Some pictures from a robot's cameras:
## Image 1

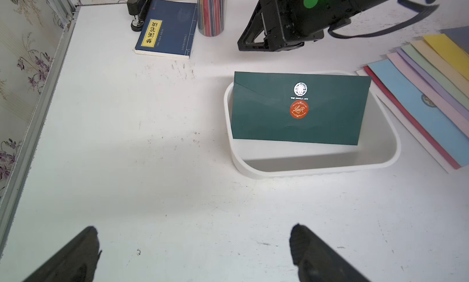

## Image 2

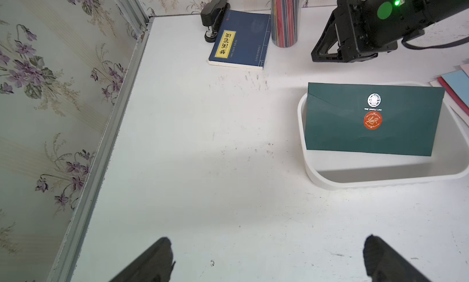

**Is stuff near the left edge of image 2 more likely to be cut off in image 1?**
Yes

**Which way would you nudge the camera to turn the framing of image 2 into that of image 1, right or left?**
Right

